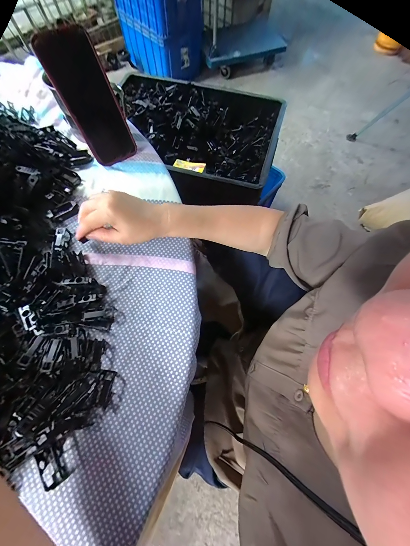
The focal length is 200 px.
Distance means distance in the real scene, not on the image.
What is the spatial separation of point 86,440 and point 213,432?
29.2cm

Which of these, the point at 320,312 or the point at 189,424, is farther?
the point at 189,424

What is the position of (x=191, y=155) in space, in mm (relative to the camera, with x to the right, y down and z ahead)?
(-49, -426, 733)

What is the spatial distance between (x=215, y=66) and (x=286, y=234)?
7.227ft

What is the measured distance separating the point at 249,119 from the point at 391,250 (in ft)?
2.638

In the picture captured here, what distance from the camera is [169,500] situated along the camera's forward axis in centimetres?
83.8

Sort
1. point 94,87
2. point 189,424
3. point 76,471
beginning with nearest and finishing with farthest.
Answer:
point 76,471 → point 94,87 → point 189,424

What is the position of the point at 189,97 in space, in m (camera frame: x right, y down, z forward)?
(-0.057, -0.658, 0.755)

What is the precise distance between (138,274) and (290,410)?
26.6cm

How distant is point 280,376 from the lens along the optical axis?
0.889 feet

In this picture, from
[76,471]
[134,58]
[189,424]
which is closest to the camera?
[76,471]

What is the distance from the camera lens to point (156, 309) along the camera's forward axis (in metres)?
0.284

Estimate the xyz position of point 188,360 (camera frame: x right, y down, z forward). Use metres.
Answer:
(-0.021, 0.114, 0.263)

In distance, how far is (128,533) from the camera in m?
0.206

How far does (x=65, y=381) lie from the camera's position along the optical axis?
242mm

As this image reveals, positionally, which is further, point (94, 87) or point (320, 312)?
point (94, 87)

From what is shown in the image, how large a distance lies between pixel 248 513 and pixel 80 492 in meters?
0.176

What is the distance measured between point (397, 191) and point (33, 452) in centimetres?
237.2

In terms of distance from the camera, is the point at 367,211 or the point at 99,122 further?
the point at 367,211

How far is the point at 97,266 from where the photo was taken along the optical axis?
0.304 meters

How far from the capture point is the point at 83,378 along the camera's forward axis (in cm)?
24.7

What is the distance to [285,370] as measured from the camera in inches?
10.65

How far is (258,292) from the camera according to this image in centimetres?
43.4
